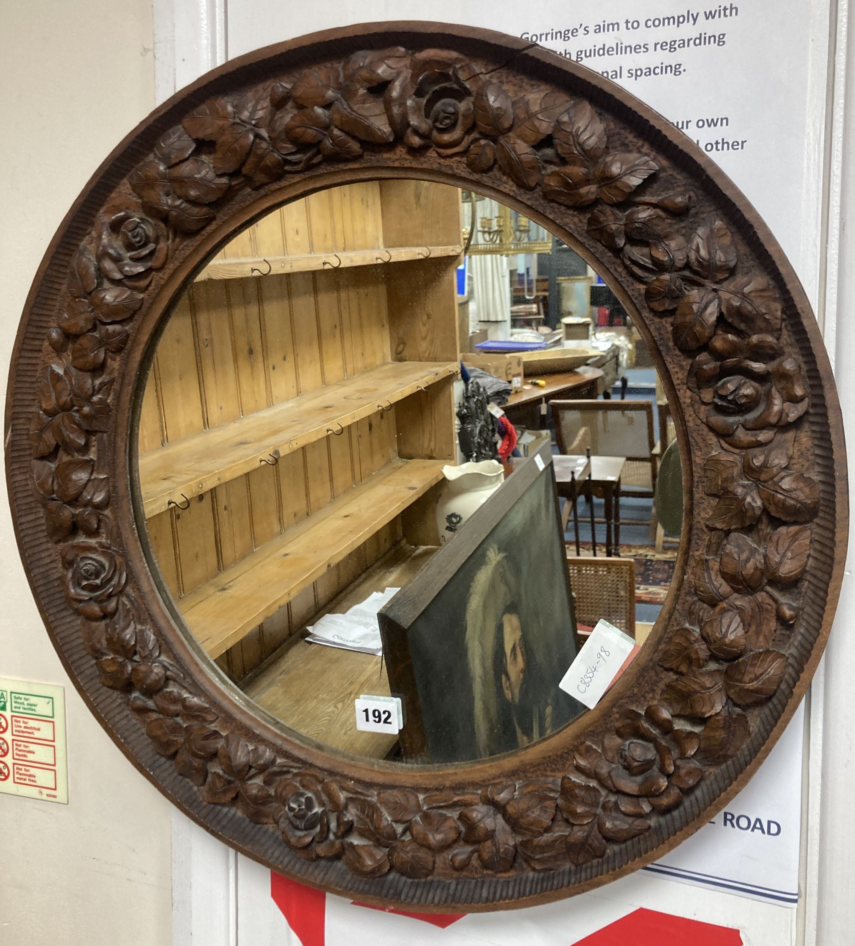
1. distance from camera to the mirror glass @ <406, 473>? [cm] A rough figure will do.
114 centimetres
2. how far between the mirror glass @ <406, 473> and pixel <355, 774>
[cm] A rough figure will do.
25 centimetres
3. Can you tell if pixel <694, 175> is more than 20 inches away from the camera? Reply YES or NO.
YES
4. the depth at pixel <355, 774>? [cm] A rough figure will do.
113 centimetres
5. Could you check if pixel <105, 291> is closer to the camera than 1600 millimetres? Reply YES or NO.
YES
